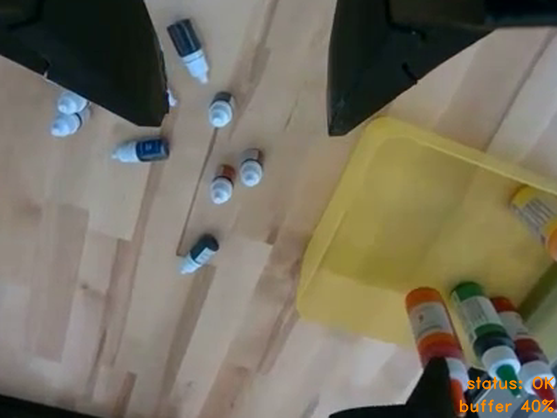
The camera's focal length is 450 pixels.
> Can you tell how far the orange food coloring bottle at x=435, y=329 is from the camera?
approximately 37.0 centimeters
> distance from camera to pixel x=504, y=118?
approximately 36.9 centimeters
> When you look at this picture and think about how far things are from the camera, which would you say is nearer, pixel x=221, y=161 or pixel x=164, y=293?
pixel x=221, y=161
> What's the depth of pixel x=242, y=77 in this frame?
approximately 35.6 centimeters
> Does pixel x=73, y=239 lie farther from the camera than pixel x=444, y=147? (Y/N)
Y
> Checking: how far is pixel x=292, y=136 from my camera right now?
approximately 38.1 centimeters
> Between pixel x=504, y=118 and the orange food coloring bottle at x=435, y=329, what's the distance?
approximately 18.5 centimeters
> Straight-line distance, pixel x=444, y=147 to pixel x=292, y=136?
approximately 12.4 centimeters
